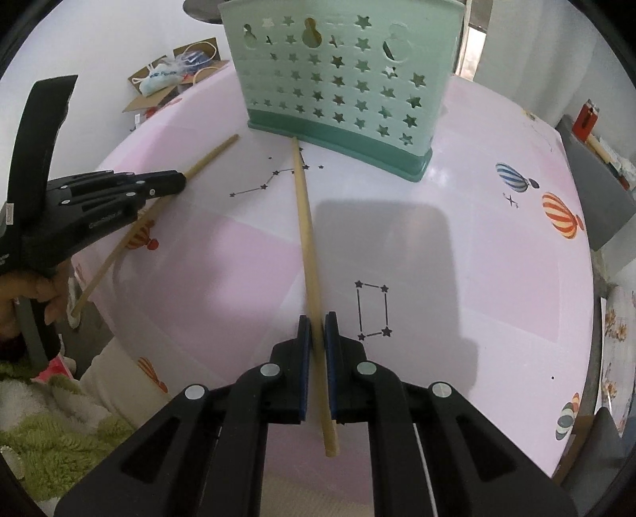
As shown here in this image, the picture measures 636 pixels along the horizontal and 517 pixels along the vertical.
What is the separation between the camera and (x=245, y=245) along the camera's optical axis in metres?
0.16

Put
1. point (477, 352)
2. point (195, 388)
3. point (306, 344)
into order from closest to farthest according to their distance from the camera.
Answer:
1. point (195, 388)
2. point (306, 344)
3. point (477, 352)

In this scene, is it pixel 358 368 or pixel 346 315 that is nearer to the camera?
pixel 358 368

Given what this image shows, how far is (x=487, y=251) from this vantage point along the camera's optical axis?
14.7cm

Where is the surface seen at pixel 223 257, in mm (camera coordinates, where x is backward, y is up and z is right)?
(-157, 3, -63)

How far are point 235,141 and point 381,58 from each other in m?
0.16

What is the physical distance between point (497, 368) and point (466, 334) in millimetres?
34

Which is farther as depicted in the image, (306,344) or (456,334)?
(456,334)

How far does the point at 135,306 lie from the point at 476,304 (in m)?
0.24

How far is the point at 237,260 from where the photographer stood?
0.509 ft

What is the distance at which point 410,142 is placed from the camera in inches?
5.98

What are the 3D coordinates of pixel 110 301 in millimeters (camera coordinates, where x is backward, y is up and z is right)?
(-146, -32, -170)

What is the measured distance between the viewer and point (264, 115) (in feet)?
0.67

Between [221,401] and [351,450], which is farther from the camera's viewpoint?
[351,450]

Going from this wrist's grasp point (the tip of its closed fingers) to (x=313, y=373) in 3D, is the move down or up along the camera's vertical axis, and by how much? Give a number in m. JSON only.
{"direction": "down", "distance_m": 0.021}

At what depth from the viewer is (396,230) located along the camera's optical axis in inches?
6.22

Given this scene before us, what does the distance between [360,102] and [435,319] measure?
0.15 metres

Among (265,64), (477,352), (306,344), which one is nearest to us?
(306,344)

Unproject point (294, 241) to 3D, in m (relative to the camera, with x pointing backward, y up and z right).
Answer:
(-0.159, 0.014, -0.014)

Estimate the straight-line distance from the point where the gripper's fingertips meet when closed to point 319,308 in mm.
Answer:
12

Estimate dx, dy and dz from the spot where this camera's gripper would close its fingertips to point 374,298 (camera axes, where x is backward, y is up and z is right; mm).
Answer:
(-10, 15, 33)

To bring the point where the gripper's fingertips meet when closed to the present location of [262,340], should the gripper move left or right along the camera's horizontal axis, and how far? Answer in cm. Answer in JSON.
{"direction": "left", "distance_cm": 3.1}

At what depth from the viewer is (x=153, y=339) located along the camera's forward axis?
13.3 centimetres

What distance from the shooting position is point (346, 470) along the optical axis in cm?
9.6

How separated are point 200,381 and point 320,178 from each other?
0.17 metres

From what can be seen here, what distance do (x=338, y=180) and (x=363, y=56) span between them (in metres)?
0.10

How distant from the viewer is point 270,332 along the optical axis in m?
0.13
